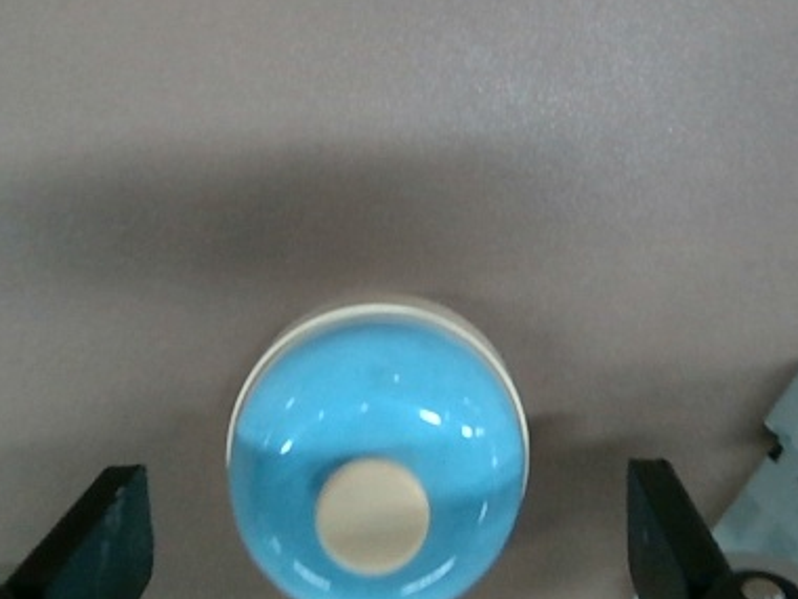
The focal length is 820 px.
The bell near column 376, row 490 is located 0.022 metres from the end effector's fingertips.
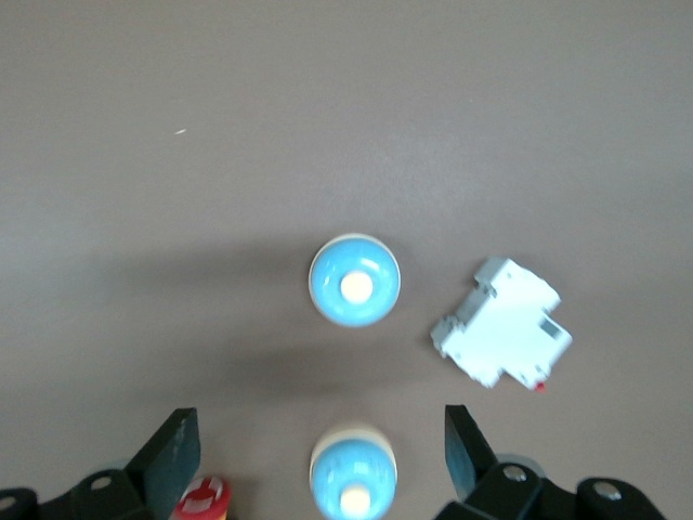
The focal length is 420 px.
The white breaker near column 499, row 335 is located 0.153 metres from the end effector's fingertips.
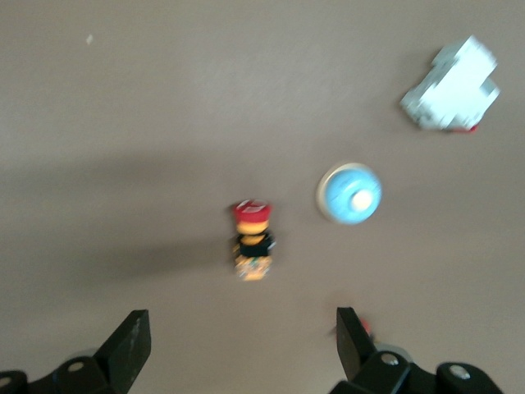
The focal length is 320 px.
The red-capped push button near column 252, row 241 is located 0.156 metres from the end effector's fingertips.
